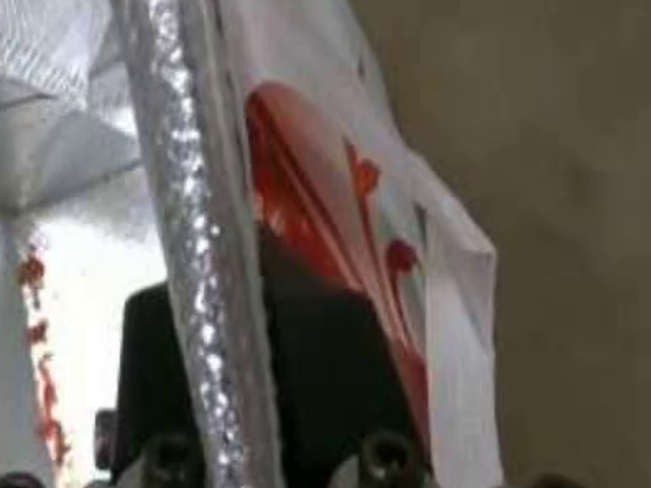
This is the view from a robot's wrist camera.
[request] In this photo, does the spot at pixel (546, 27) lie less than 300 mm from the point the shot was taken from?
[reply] no
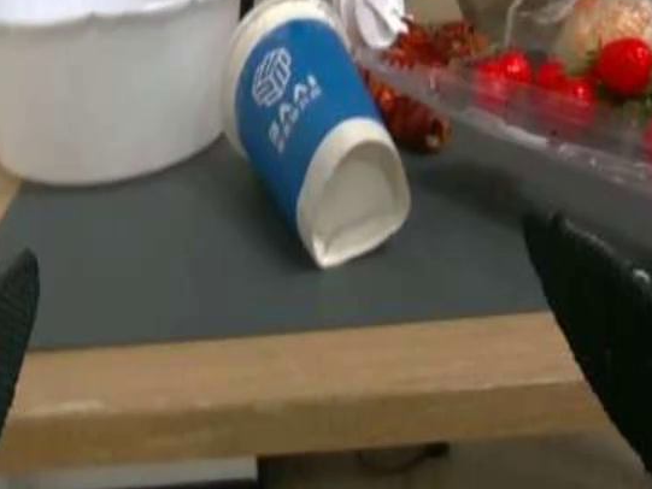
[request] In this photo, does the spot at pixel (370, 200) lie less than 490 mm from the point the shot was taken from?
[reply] yes
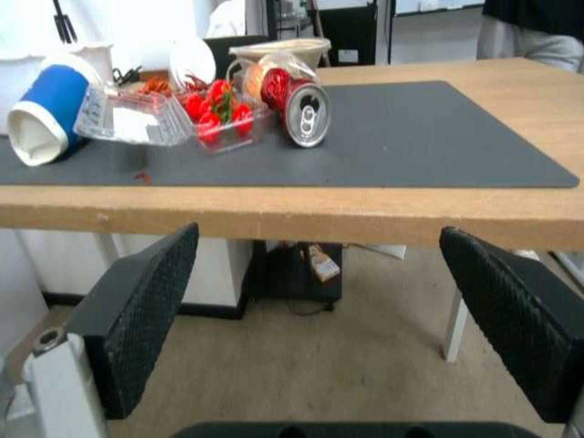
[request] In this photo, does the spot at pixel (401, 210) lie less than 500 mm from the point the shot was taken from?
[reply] yes
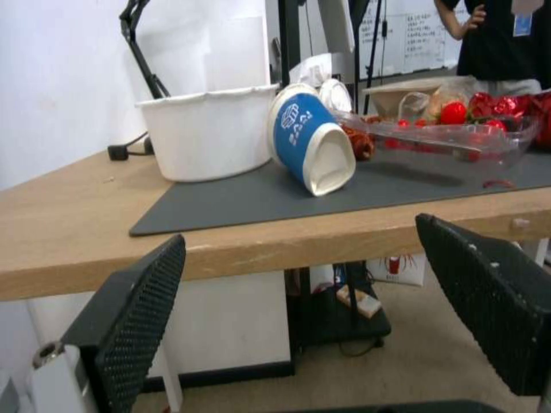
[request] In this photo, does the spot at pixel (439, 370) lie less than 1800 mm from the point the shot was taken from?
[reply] yes
